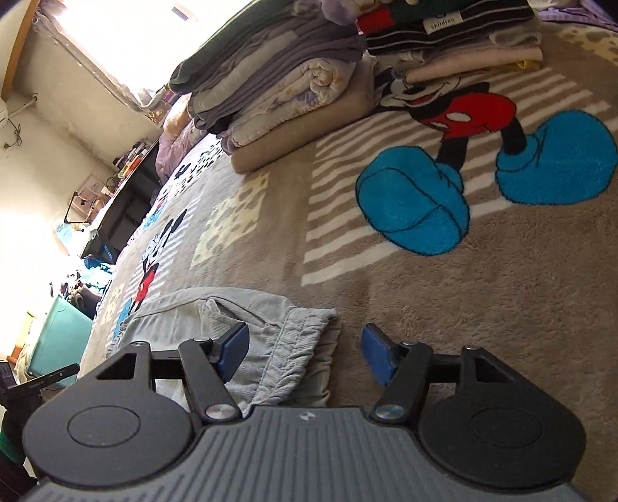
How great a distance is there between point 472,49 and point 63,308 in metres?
1.806

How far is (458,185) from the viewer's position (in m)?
0.170

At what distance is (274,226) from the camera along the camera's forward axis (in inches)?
11.96

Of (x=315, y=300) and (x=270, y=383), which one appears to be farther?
(x=315, y=300)

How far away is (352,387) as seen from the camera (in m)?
0.147

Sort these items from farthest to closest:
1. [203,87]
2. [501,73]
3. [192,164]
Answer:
[192,164], [203,87], [501,73]

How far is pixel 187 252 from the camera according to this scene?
0.446 m

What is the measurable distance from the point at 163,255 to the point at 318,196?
40.1 centimetres

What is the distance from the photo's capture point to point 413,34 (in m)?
0.221

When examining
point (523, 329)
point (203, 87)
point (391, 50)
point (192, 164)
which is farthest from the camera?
point (192, 164)

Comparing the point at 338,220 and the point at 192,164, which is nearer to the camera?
the point at 338,220

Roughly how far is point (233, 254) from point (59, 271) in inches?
69.59

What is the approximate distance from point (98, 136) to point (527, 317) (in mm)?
2697

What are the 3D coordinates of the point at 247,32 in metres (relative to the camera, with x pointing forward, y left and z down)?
(0.281, 0.075, -0.297)

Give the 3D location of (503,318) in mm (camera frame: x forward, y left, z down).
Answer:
(111, -94, 28)

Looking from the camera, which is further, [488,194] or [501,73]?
[501,73]

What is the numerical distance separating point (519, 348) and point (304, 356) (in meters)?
0.113

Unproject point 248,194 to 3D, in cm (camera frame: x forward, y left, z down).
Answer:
(41.4, 8.5, -9.8)

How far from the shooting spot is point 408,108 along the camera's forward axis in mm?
266

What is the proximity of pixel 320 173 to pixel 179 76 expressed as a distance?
267mm

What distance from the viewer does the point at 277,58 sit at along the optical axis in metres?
0.300

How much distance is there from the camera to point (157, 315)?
0.378 metres

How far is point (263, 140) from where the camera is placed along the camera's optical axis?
39.7 cm
